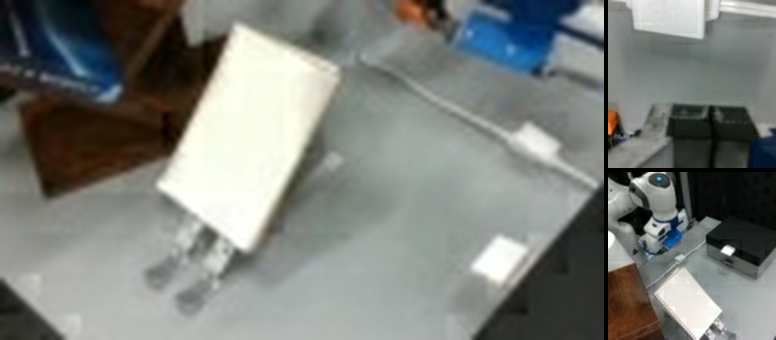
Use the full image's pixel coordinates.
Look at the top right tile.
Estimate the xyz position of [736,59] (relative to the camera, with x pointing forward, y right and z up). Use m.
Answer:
(0.160, 0.028, 0.024)

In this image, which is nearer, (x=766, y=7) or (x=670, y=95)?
(x=766, y=7)

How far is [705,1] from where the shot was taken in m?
0.119

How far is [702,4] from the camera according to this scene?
116 mm

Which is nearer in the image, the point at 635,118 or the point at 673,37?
the point at 673,37

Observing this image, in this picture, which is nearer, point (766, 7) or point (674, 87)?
point (766, 7)

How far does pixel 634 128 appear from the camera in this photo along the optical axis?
0.202m

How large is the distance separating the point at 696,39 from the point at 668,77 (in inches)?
1.54

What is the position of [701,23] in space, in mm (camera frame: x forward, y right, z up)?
(121, 1, 38)

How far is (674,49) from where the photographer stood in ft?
0.522

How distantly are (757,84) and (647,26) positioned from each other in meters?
0.094

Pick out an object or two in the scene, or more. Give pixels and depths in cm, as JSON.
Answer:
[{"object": "grey table", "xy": [695, 70], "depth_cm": 16.7}]

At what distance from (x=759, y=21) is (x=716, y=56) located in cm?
3.8

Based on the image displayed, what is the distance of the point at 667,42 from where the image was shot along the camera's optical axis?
157 mm

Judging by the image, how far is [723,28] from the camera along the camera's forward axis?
149 millimetres

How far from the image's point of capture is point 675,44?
0.514ft

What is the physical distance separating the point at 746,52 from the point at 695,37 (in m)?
0.049

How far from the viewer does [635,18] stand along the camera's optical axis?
127 mm
